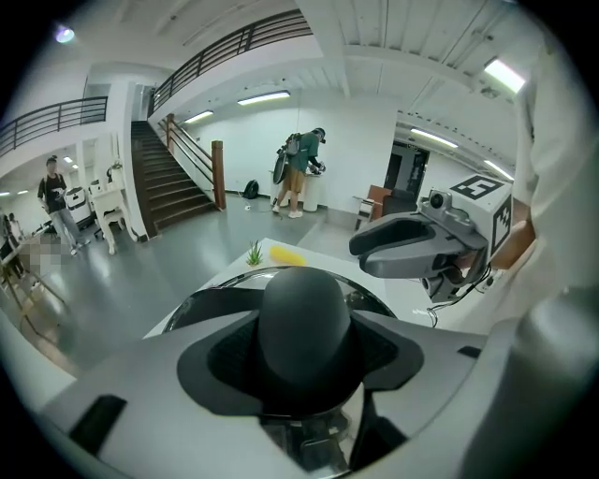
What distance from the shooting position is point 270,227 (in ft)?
6.716

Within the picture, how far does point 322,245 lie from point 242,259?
1.782 m

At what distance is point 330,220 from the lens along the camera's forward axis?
3.030 m

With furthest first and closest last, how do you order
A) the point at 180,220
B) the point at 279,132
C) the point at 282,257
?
the point at 279,132 → the point at 180,220 → the point at 282,257

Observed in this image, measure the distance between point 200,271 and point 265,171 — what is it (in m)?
2.856

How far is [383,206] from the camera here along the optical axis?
1.915m

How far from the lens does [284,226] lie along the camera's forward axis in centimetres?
211.2

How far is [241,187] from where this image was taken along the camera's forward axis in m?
3.599

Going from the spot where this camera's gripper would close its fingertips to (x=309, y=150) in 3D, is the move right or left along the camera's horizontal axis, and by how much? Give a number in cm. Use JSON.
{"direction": "right", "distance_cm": 10.5}

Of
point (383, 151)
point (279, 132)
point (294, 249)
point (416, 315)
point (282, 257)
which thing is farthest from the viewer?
point (279, 132)

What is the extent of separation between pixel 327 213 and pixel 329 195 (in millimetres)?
401

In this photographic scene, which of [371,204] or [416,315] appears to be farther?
[371,204]

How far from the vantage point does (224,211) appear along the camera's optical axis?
2404 millimetres

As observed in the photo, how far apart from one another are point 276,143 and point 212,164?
1496mm

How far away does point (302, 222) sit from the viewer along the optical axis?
233.6 centimetres

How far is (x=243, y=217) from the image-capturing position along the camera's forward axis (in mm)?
2269

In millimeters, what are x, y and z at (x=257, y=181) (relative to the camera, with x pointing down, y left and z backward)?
(-1538, 1123, -3368)

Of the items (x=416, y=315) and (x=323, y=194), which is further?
(x=323, y=194)

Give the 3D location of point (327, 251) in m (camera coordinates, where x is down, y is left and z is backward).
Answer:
(0.138, -0.380, -2.114)

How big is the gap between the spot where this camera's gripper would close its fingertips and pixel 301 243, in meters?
1.657

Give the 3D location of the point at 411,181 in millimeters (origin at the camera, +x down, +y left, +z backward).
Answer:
(-2382, -4252, -4455)

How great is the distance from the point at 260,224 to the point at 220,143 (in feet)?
5.396

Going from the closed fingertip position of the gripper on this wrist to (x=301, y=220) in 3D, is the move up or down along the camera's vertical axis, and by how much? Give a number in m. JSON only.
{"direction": "up", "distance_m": 0.426}

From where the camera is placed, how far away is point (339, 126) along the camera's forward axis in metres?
2.284

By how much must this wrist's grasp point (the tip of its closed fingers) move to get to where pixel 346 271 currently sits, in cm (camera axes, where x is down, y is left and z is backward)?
(7.1, -17.9, -45.8)

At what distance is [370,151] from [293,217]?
1992 mm
